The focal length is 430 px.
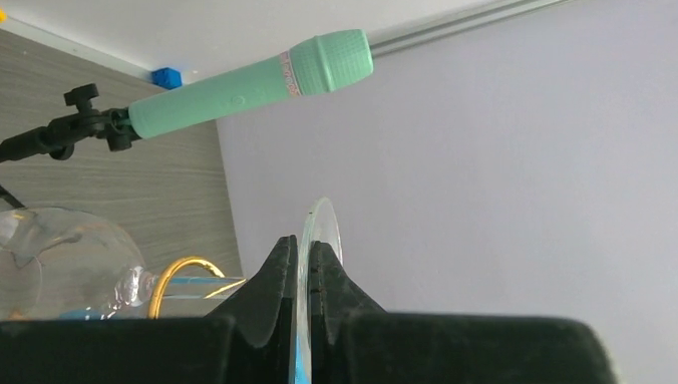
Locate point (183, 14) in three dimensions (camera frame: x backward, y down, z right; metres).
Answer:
(-0.581, -0.245, -0.216)

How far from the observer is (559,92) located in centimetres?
78.4

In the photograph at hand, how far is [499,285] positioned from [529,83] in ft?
1.203

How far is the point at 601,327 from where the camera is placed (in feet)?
2.532

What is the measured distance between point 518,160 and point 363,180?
0.928ft

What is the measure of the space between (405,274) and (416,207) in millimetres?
132

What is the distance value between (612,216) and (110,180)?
0.804 m

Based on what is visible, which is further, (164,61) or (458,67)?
(458,67)

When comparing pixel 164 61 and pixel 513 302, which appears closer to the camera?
pixel 164 61

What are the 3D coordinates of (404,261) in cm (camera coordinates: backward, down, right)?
(-85.0, 13.4, 12.5)

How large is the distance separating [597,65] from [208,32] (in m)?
0.655

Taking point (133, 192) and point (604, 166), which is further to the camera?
point (604, 166)

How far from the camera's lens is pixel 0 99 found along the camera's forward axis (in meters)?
0.442

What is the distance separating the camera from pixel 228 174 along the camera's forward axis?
3.006ft

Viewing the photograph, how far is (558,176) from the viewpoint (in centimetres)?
78.5

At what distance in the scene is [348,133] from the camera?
2.862 ft

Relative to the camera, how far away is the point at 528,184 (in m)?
0.797

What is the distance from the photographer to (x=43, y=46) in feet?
1.682

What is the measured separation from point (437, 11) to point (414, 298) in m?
0.528

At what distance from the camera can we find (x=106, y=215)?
0.559m

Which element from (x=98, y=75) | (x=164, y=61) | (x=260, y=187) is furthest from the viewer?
(x=260, y=187)

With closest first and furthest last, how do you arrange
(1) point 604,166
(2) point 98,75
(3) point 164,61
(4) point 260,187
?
(2) point 98,75 → (3) point 164,61 → (1) point 604,166 → (4) point 260,187

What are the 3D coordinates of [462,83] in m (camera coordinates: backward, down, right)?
(-0.821, -0.201, 0.229)
